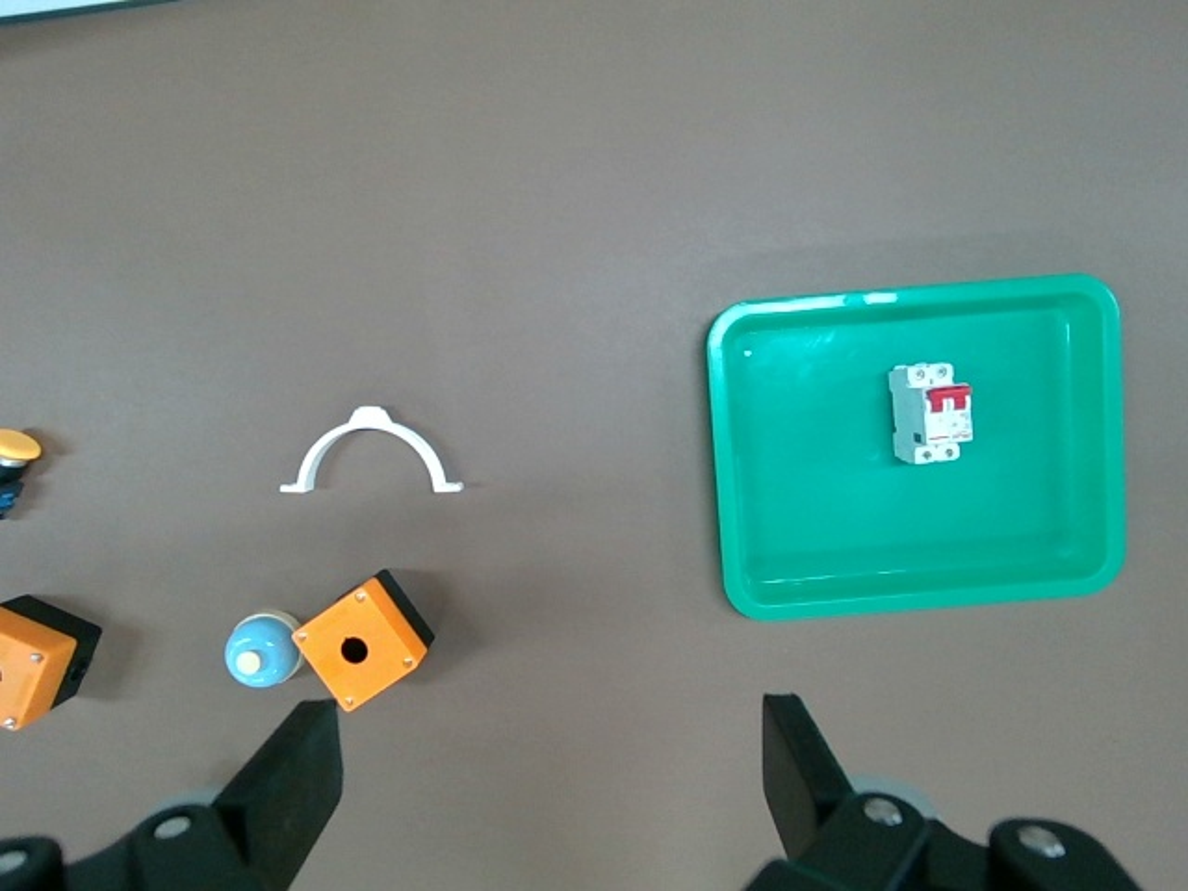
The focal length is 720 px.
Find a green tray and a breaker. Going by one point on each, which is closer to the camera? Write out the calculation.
Green tray: pixel (780, 464), depth ≈ 61.5 cm
Breaker: pixel (930, 414), depth ≈ 54.1 cm
Depths: 54.1 < 61.5
Answer: breaker
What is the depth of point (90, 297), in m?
0.609
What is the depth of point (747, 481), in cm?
61.7
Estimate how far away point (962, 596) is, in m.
0.594
